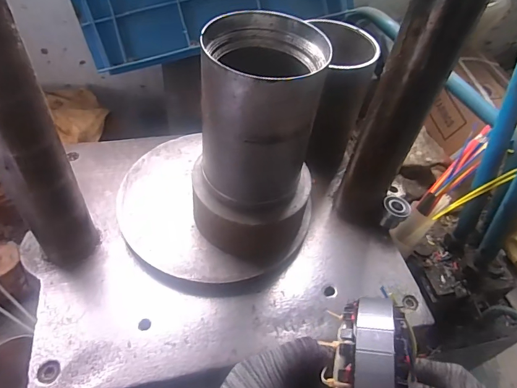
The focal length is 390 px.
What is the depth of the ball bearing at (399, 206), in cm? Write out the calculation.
Opposite edges: (383, 202), (411, 211)
Physical size ≈ 4.1 cm
Apparent size = sqrt((411 - 383)^2 + (211 - 202)^2) = 29 px
Distance = focal length * physical size / apparent size = 390 * 4.1 / 29 = 55.1 cm
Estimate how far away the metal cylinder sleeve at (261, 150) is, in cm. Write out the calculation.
Opposite edges: (267, 10), (253, 260)
Physical size ≈ 28.6 cm
Apparent size = sqrt((267 - 253)^2 + (260 - 10)^2) = 250 px
Distance = focal length * physical size / apparent size = 390 * 28.6 / 250 = 44.6 cm
